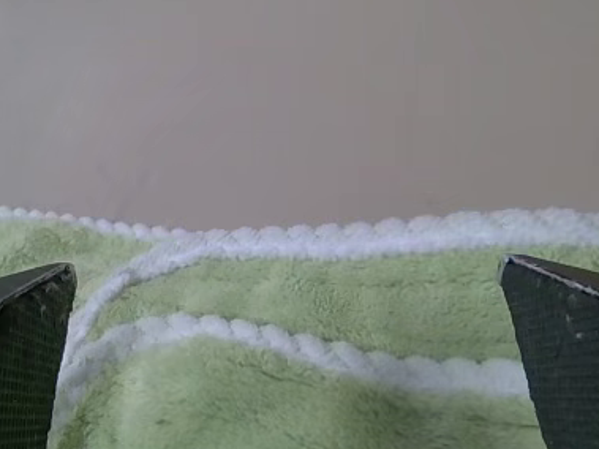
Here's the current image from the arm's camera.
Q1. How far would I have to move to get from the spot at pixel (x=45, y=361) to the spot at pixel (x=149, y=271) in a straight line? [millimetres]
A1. approx. 92 millimetres

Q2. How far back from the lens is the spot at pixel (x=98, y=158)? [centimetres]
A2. approx. 24.6 centimetres

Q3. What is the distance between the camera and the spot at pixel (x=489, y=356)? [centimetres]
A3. approx. 12.8 centimetres

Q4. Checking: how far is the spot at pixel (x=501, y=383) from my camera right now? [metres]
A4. approx. 0.123 metres

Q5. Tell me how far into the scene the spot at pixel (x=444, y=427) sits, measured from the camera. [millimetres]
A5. approx. 122 millimetres

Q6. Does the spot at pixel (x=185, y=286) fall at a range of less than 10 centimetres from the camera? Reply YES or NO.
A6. NO

